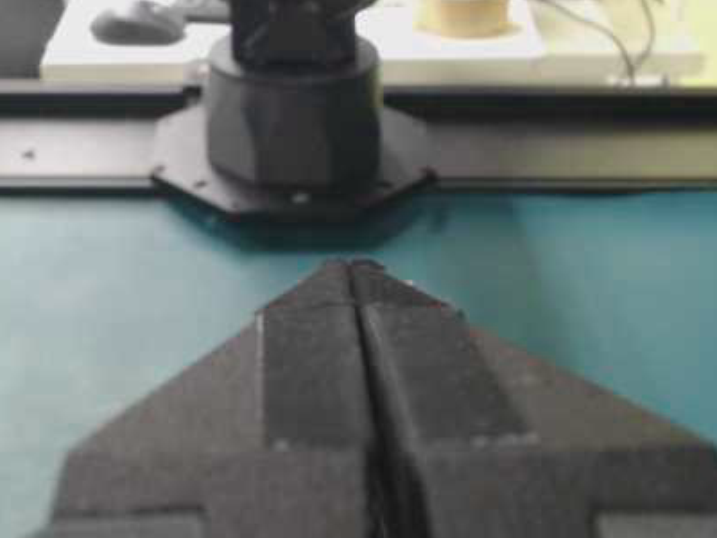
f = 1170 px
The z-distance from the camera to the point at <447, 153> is 29.1 inches.
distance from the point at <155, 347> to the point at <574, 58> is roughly 22.4 inches
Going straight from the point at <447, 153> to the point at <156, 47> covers 14.7 inches.
